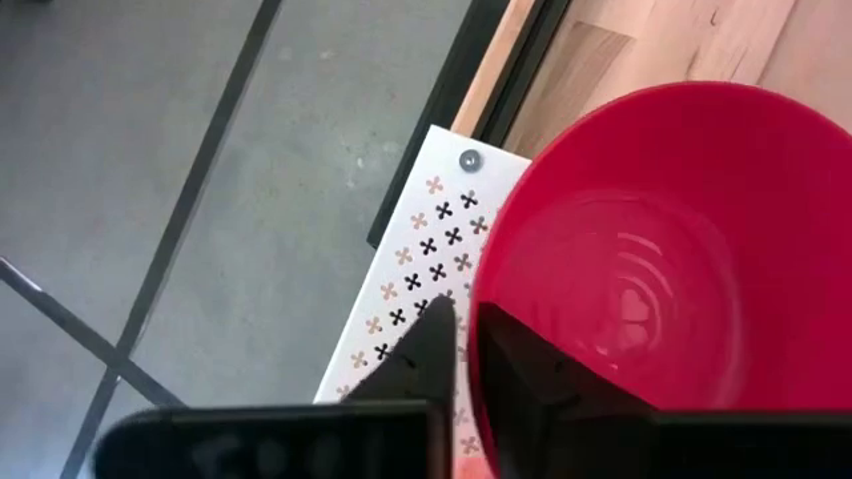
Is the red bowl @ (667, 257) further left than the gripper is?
No.
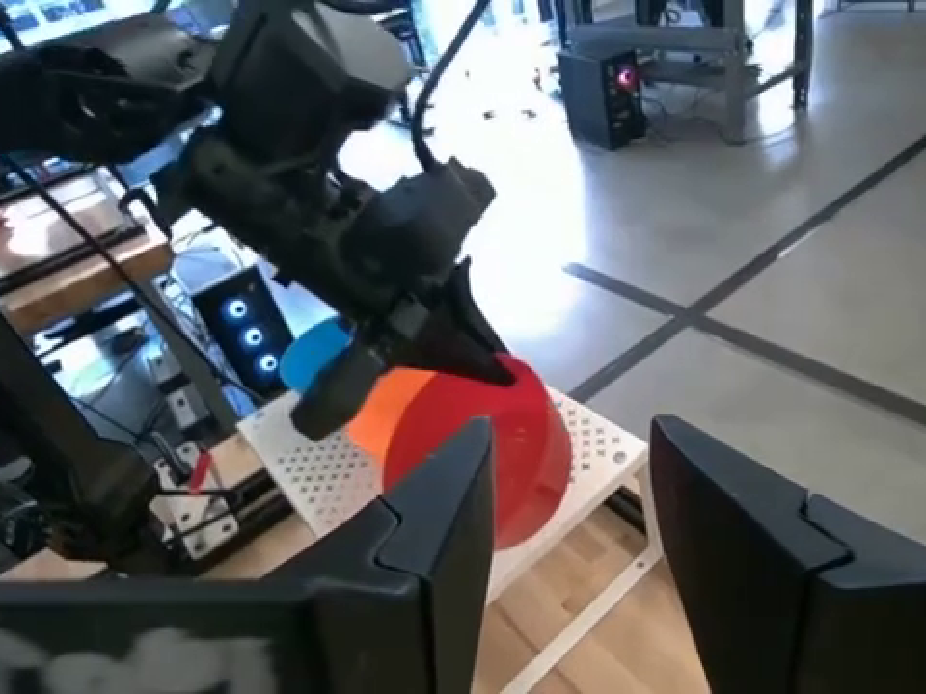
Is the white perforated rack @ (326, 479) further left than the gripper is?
Yes.
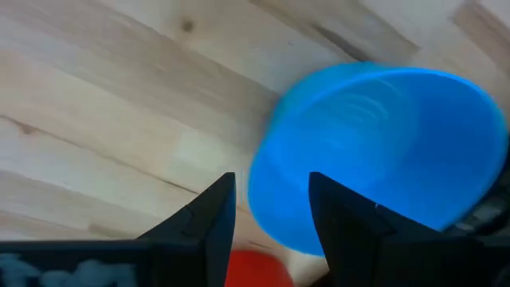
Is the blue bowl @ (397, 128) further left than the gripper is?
No.
